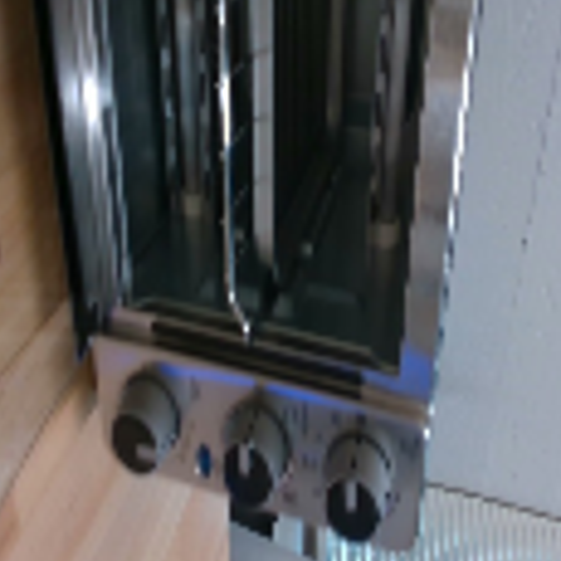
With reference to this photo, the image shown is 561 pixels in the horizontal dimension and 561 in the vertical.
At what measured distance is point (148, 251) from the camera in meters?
0.389

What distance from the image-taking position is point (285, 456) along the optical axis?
1.075 feet

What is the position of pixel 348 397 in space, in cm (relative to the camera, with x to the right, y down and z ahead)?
(3.6, 4.6, 31.4)

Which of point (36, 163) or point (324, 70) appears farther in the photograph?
point (324, 70)

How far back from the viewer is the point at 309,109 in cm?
43.3

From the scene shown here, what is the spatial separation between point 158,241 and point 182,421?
9.6 cm

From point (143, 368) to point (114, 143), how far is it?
96 millimetres

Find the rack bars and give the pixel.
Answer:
(226,148)

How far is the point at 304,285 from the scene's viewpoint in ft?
1.188

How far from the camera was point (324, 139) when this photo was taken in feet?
1.614

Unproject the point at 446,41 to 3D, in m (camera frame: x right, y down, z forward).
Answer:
(0.068, -0.074, 0.249)

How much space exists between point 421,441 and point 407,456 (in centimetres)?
1.1

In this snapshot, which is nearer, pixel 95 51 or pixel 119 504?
pixel 95 51

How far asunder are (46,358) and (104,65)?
123mm

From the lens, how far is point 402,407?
0.308 meters

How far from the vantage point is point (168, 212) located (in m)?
0.422

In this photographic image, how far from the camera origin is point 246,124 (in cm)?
31.5
